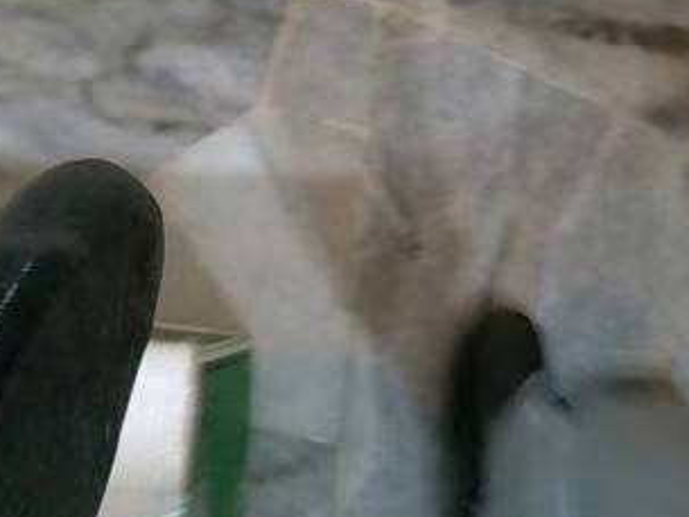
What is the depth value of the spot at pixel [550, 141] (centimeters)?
Roughly 65.2 centimeters.
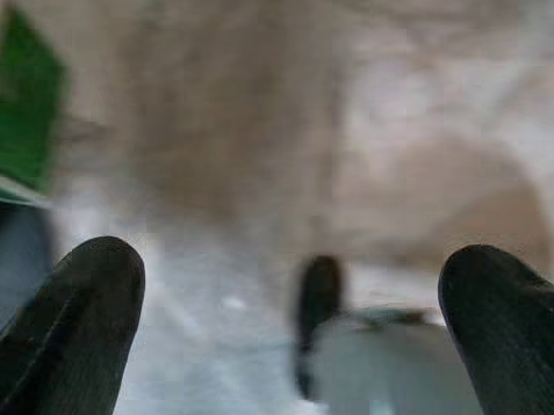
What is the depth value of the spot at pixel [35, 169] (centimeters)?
Roughly 58.6 centimeters.
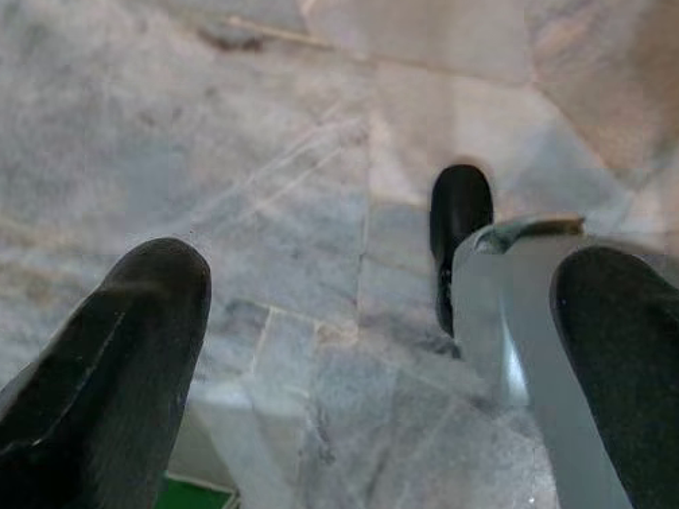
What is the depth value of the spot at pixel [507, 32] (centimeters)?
Roughly 58.2 centimeters.
